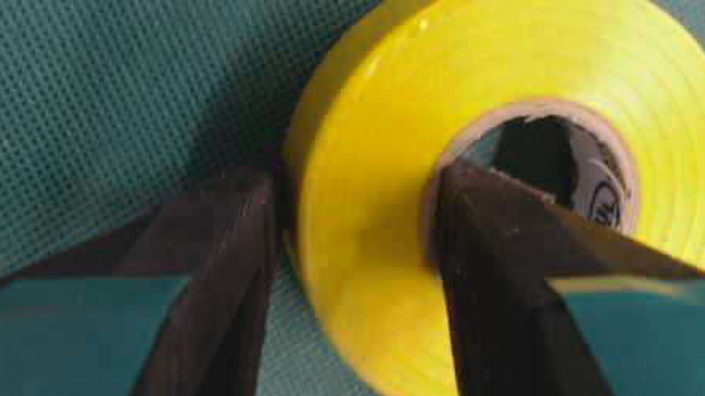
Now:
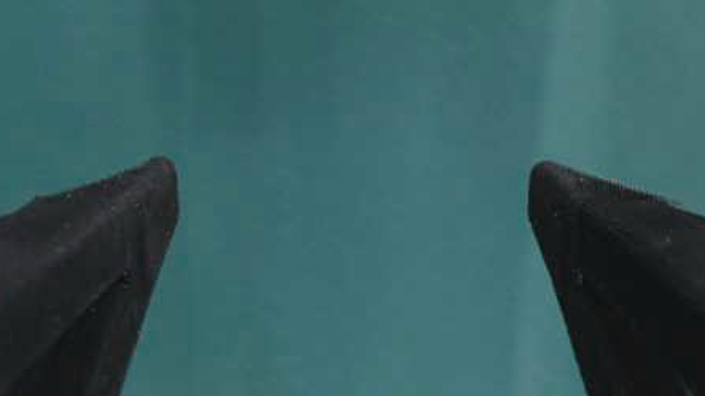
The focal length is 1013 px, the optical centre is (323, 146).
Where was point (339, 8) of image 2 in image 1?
out of view
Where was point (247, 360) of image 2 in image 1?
out of view
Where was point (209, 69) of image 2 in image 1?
out of view
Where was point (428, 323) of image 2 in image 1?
out of view
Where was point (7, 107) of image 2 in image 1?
out of view
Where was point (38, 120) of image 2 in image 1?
out of view
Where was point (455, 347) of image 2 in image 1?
out of view
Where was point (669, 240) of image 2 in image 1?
on the gripper
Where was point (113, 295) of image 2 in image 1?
on the gripper
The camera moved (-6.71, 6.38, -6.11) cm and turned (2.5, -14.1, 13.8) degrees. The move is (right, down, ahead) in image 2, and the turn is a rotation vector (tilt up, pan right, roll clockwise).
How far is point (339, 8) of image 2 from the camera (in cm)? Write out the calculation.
In image 1: out of view, so can't triangulate
Depth ≈ 21.9 cm
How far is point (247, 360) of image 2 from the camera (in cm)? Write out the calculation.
In image 1: out of view, so can't triangulate
Depth ≈ 22.8 cm
